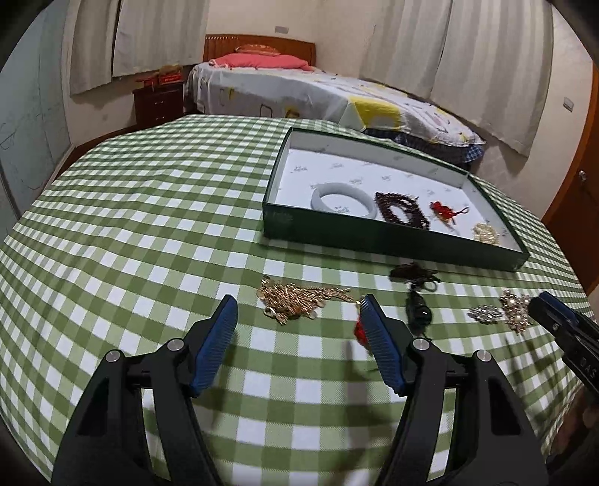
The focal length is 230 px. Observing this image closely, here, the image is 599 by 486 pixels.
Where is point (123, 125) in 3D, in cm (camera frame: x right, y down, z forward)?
(-173.2, -114.1, 154.9)

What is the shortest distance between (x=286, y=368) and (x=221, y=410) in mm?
45

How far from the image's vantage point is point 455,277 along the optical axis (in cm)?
18.6

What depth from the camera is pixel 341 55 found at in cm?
190.4

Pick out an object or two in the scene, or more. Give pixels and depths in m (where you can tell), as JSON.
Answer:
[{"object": "white bangle", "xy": [343, 202]}, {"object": "silver brooch", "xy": [485, 313], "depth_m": 0.156}, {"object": "dark red bead bracelet", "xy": [403, 214]}, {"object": "dark green tray", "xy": [393, 245], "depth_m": 0.185}]

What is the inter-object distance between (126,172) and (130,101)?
2.19m

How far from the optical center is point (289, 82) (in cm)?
64.0

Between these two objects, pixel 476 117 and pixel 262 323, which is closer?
pixel 262 323

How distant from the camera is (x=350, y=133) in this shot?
18.82 inches

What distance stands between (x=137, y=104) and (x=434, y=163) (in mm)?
2098

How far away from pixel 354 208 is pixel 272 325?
0.501 feet

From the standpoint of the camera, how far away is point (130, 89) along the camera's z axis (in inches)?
52.85

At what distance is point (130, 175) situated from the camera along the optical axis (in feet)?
0.78

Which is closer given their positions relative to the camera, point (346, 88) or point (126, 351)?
point (126, 351)

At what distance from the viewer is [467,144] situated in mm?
1033

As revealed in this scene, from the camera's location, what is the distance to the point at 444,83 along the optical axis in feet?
3.91

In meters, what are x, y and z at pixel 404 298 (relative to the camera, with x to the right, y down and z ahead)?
(0.081, 0.045, 0.163)

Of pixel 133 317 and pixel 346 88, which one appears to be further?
pixel 346 88
